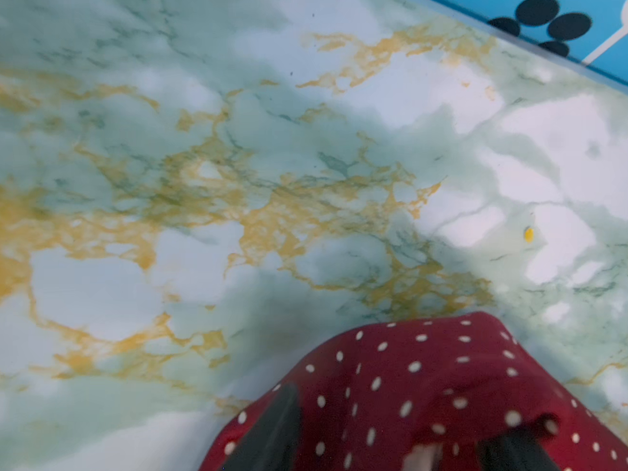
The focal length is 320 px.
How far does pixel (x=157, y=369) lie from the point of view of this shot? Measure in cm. Approximately 12.5 centimetres.
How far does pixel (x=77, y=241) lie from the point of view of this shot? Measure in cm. Approximately 12.2 centimetres.
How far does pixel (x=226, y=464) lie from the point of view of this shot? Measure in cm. Approximately 7.3 centimetres.
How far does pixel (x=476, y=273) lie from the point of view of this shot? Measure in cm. Approximately 13.7 centimetres.
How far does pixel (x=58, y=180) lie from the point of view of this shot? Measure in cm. Approximately 12.1 centimetres.
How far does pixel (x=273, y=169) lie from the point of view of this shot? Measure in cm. Approximately 12.7 centimetres.
